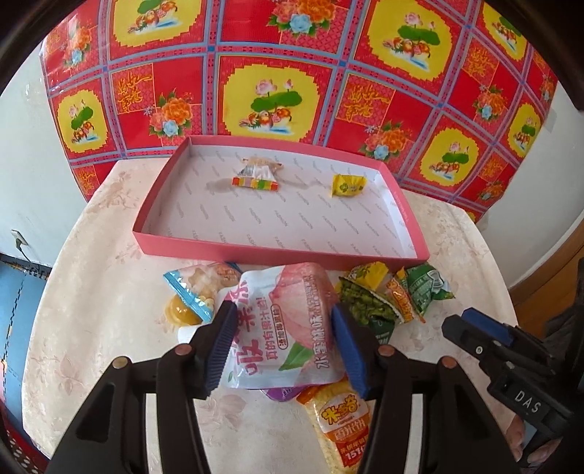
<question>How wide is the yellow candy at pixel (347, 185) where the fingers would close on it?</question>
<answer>27 mm.</answer>
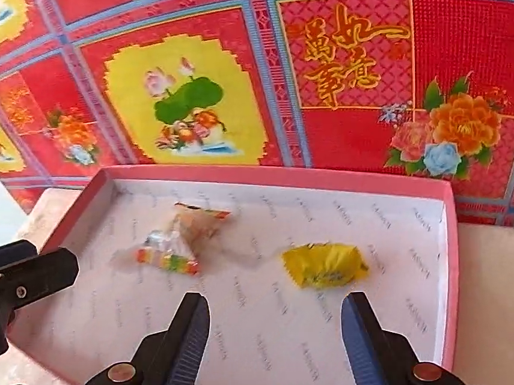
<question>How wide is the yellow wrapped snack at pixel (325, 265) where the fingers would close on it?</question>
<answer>25 mm.</answer>
